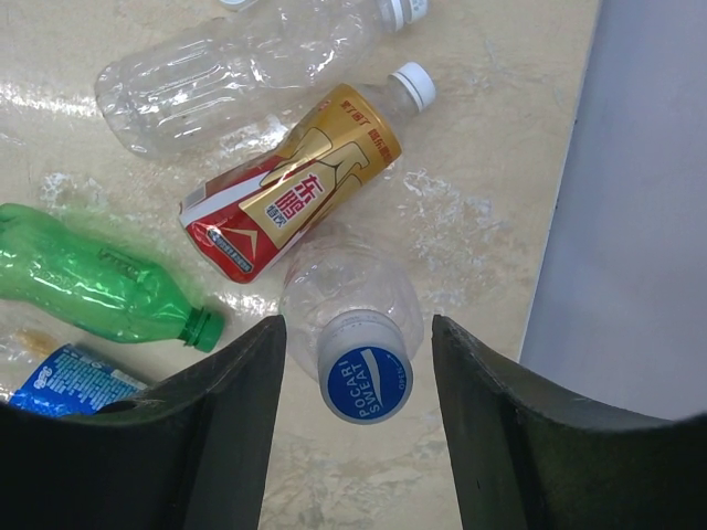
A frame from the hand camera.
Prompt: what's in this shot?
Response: A black two-jaw gripper is positioned over an upright clear bottle, with several other plastic bottles lying on a beige marbled surface.

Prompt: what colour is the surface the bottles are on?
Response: beige, with a marbled look

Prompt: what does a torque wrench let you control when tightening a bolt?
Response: how much turning force is applied

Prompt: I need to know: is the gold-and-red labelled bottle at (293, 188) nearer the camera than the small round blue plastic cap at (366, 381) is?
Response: no

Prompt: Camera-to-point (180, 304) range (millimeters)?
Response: 310 mm

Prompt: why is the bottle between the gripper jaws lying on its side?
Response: It isn't on its side; it's standing upright with its cap facing the camera.

